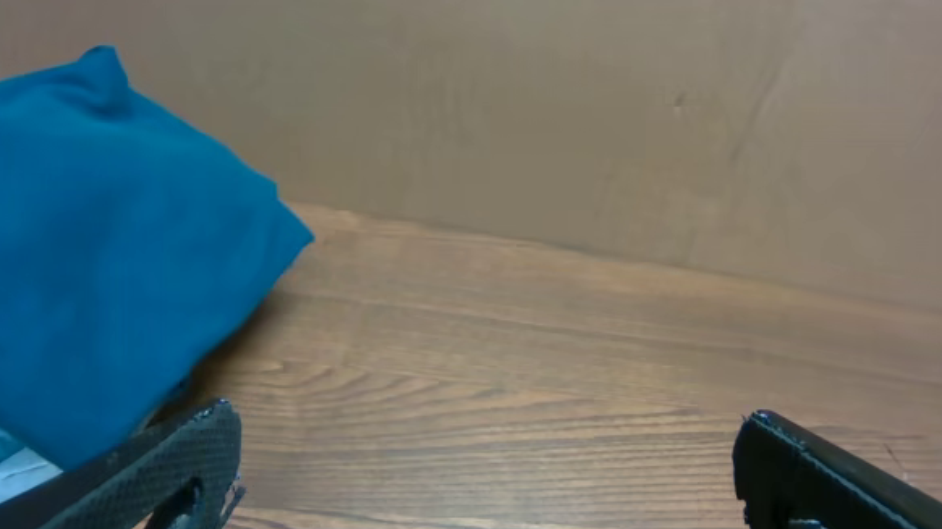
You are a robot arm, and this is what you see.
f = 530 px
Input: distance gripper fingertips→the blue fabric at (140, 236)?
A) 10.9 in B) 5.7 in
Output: A) 10.9 in
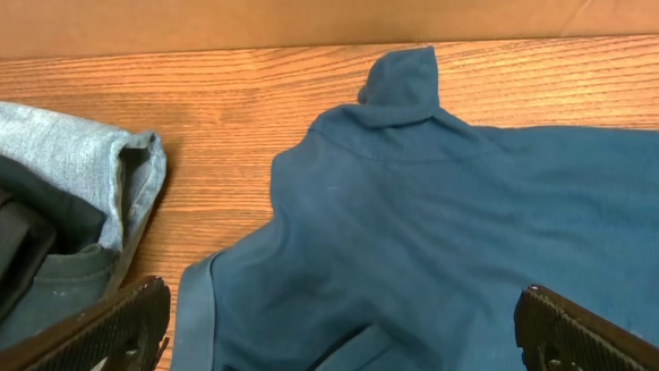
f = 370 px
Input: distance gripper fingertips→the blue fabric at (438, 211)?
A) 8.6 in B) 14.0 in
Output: A) 8.6 in
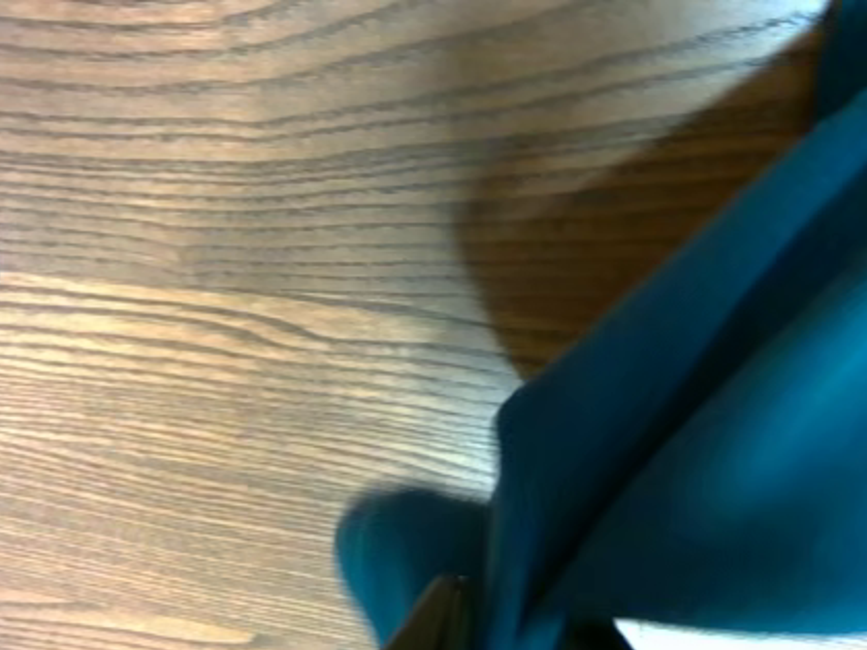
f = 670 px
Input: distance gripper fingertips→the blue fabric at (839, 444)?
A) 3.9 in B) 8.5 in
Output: A) 3.9 in
